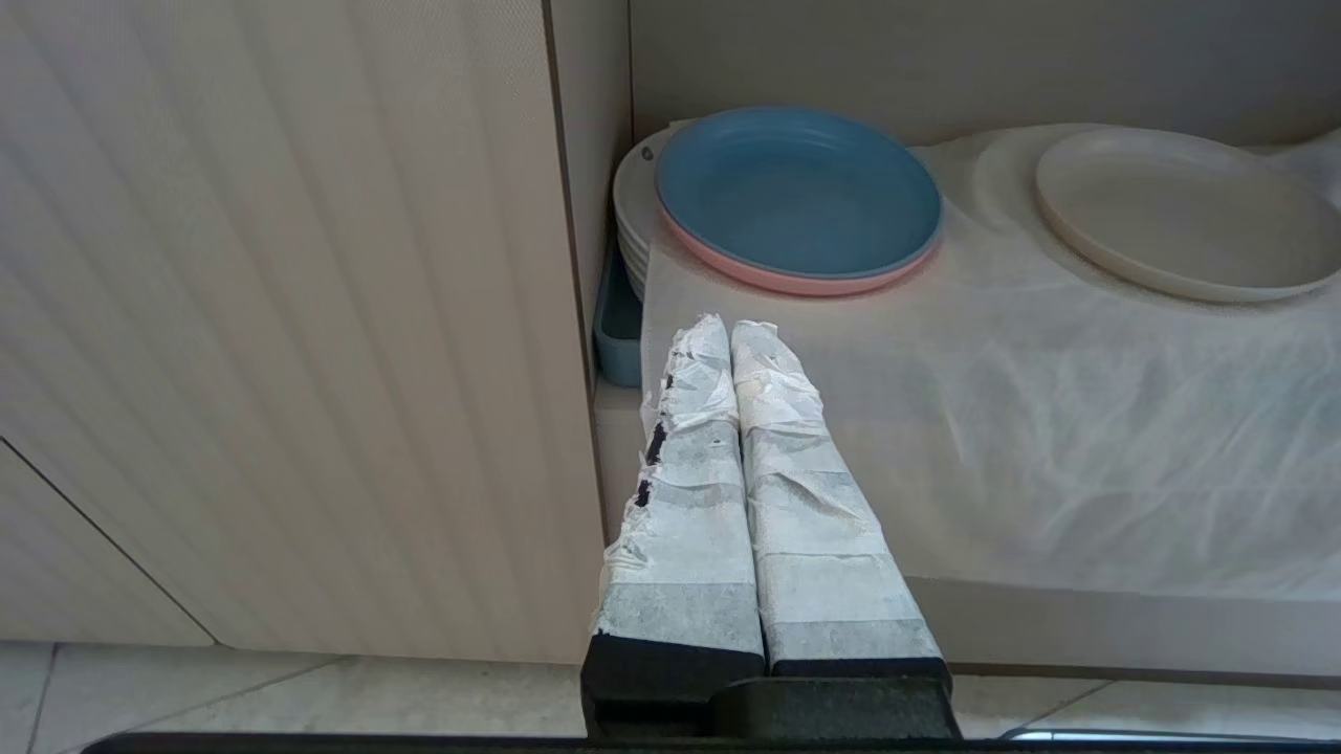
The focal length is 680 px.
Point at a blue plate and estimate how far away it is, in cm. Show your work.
Position in the image: (803, 195)
Opposite edges: (658, 164), (939, 220)
Size in pixels = √((939 − 658)² + (220 − 164)²) = 287 px
Physical size ≈ 18.8 cm
Depth = focal length × physical size ÷ size in pixels = 680 × 18.8 ÷ 287 = 44.5 cm
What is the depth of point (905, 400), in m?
0.41
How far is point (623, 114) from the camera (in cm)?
55.7
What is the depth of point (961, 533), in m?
0.47
